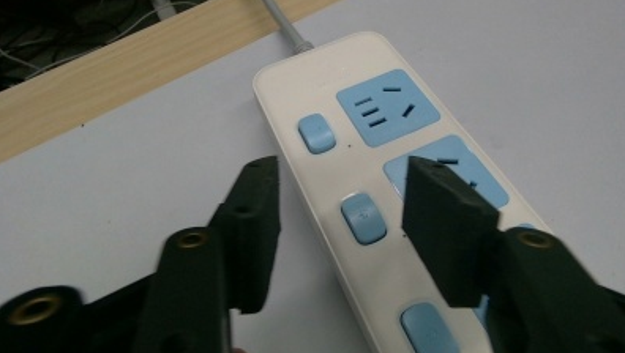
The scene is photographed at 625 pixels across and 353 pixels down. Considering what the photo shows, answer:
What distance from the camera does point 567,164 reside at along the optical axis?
0.157m

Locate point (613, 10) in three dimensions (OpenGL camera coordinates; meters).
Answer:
(0.182, 0.101, -0.204)

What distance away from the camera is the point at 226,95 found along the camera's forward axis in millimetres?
205

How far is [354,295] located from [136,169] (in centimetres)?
13.7

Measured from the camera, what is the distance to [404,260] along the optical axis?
11.4 centimetres

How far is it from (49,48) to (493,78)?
1595 mm

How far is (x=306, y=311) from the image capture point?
0.137 meters

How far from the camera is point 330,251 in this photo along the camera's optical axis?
0.121 meters

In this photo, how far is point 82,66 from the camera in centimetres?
27.1

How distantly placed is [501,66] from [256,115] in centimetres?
14.1

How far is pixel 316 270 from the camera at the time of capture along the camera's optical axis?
145mm

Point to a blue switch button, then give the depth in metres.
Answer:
(365, 218), 0.122 metres

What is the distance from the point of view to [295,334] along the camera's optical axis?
133 millimetres

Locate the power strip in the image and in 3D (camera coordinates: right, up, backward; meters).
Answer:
(379, 150), at (0.027, 0.010, -0.137)

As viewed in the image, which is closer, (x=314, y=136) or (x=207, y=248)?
(x=207, y=248)

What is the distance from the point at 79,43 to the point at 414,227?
5.136 ft

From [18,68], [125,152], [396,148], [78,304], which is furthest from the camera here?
[18,68]

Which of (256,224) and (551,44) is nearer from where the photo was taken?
(256,224)

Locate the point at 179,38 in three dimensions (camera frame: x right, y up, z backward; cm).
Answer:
(-10.5, 10.9, -27.2)
